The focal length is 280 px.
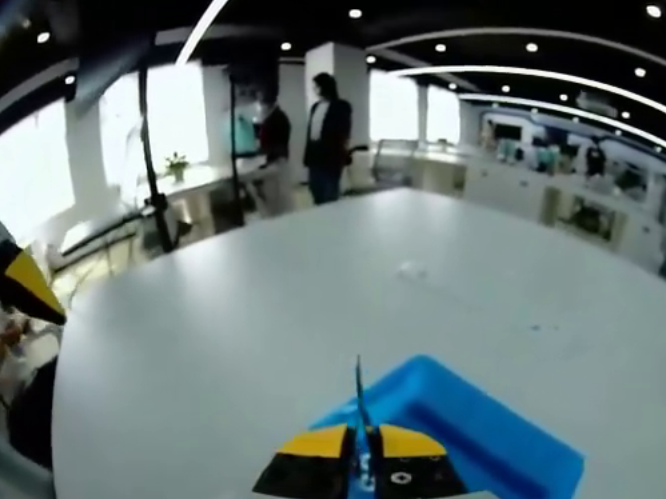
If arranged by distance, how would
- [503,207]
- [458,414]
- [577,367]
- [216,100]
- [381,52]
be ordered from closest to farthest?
[458,414] → [577,367] → [503,207] → [216,100] → [381,52]

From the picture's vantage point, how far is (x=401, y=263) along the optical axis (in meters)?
0.498

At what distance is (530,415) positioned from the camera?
0.621 ft

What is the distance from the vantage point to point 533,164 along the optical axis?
11.865ft

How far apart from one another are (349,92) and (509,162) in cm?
281.2

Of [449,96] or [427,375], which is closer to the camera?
[427,375]

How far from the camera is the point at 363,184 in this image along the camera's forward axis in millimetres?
3037

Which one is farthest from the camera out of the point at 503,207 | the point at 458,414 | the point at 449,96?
the point at 449,96

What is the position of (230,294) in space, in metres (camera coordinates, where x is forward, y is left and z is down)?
(0.433, 0.167, 0.068)

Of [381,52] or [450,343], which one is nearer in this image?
[450,343]

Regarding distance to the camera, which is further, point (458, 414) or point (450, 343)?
point (450, 343)

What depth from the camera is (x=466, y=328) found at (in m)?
0.322

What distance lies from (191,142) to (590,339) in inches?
161.03

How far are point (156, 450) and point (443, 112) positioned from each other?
5.887 m

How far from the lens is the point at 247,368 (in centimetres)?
28.5

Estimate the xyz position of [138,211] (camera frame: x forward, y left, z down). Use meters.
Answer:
(0.636, 0.530, -0.121)

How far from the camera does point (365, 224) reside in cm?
70.1

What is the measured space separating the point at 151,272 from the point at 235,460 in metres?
0.493

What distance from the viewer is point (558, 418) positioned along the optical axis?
0.576 ft

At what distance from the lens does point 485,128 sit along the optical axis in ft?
14.448

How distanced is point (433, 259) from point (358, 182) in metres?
2.745

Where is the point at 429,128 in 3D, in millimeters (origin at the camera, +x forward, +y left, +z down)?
(4901, -1772, -2384)

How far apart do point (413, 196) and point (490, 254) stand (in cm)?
49.0
